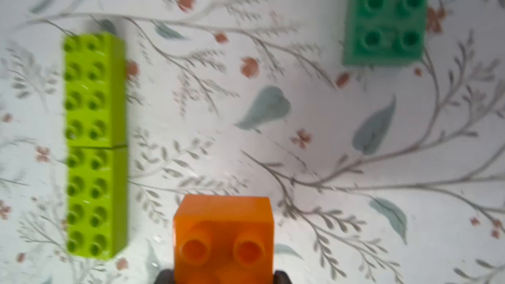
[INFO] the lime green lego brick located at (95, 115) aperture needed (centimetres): 3.5
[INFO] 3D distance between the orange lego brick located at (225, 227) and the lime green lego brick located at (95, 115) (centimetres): 12.1
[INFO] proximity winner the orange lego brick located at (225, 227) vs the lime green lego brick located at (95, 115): orange lego brick
